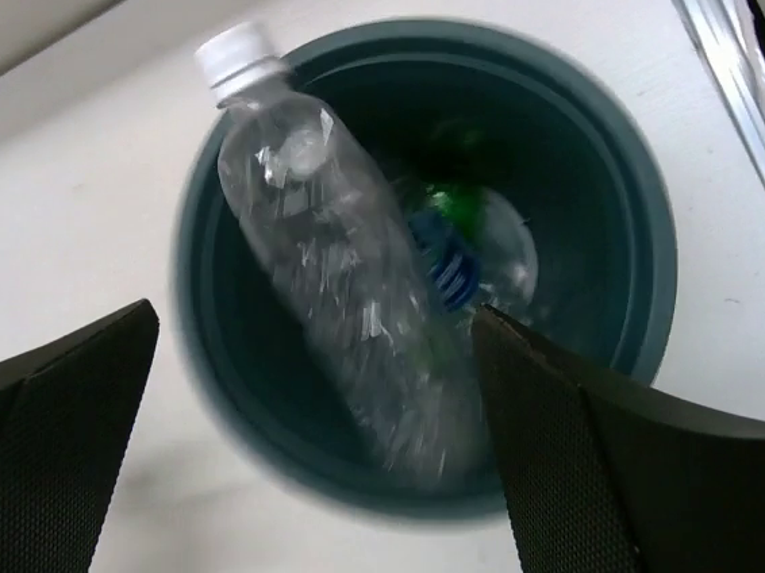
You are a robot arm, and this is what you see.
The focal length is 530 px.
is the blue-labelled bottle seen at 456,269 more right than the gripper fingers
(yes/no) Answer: yes
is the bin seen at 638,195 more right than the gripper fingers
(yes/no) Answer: yes
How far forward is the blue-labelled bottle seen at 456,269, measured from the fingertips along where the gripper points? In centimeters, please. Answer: 11.8 centimeters
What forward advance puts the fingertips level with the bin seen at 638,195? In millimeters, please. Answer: 71 millimeters
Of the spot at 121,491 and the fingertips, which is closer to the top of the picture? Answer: the fingertips
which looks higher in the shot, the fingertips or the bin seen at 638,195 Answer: the bin seen at 638,195
